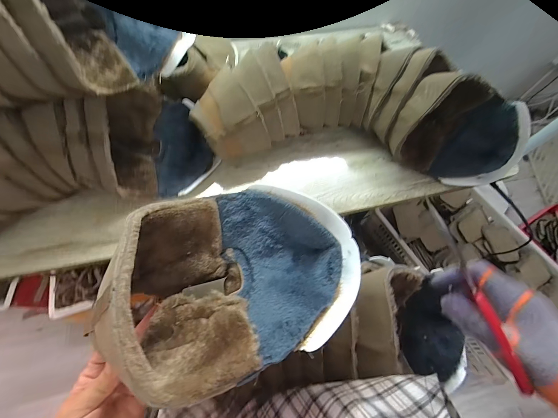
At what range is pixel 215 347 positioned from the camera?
214 mm

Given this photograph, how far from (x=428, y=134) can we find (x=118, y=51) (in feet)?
1.919

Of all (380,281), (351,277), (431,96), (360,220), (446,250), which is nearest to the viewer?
(351,277)

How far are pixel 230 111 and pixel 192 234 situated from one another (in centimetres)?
26.0

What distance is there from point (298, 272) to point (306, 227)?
5.0cm

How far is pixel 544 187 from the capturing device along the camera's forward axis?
3.687ft

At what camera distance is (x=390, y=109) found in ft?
1.601

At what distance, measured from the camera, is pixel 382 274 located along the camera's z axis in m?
0.297

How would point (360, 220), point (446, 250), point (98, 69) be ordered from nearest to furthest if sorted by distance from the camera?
1. point (98, 69)
2. point (446, 250)
3. point (360, 220)

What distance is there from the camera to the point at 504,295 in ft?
0.720

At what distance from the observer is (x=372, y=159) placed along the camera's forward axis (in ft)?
1.805

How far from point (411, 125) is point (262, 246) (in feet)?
1.280

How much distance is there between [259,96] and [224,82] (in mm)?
64

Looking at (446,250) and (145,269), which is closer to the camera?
(145,269)

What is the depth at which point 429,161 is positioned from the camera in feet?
1.737

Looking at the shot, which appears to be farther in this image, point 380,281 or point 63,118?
point 63,118

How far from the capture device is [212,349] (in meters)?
0.214

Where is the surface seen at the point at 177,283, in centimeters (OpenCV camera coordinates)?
(-11.8, 8.6, 28.3)

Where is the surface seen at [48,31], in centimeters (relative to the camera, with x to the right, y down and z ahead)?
(-27.3, -21.1, 29.1)

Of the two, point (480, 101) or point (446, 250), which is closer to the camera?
point (480, 101)

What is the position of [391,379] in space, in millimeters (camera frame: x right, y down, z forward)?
(119, 181, 260)

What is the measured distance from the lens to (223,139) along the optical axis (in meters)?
0.452

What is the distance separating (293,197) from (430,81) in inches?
14.67
